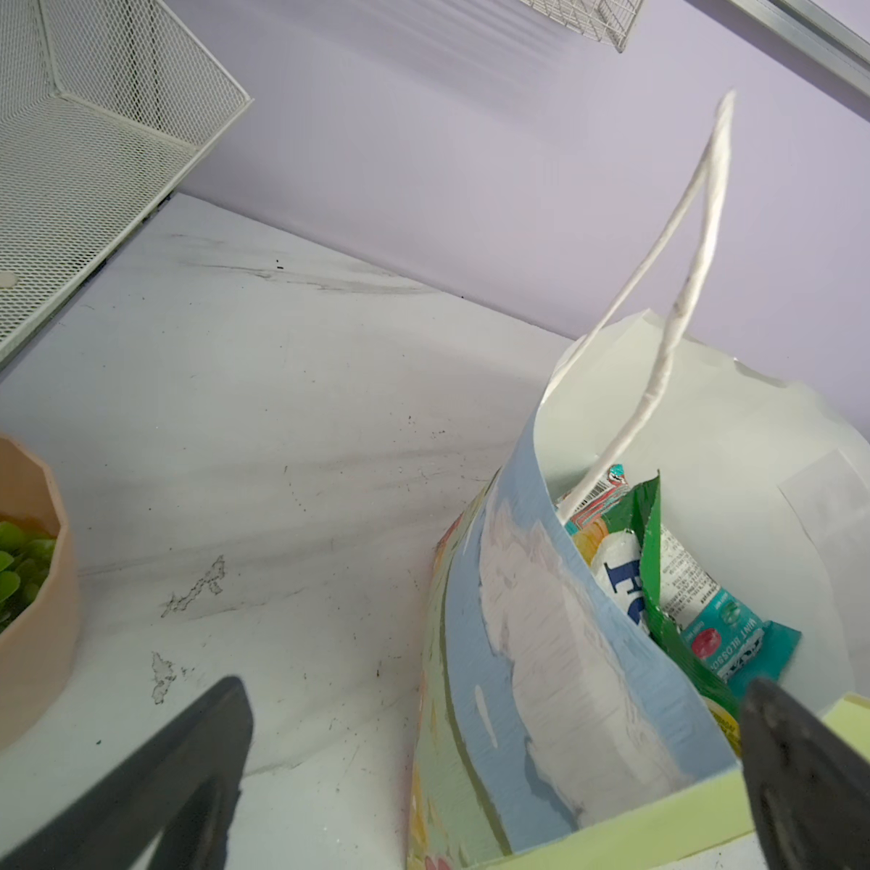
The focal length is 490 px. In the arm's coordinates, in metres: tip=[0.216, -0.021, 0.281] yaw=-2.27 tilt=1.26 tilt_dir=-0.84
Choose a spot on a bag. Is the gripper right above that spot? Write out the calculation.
Bag: at (781, 484)
Where the gripper would land: (313, 852)
Gap right in the picture ≈ 0.205 m
Gap up in the picture ≈ 0.150 m
Picture right, in the arm's axes = (cos(yaw), sin(yaw)) = (cos(-2.27), sin(-2.27)) = (-0.644, -0.765)
Picture up, in the arm's axes = (-sin(yaw), cos(yaw)) = (0.765, -0.644)
Move = gap right × picture right + gap up × picture up = 0.205 × (-0.644, -0.765) + 0.150 × (0.765, -0.644) = (-0.017, -0.253) m
Target = tip + move = (0.216, -0.021) + (-0.017, -0.253) = (0.199, -0.274) m
Distance to move = √((-0.017)² + (-0.253)²) = 0.254 m
Lined up (within 0.02 m)? 0.254 ≥ 0.02, so no
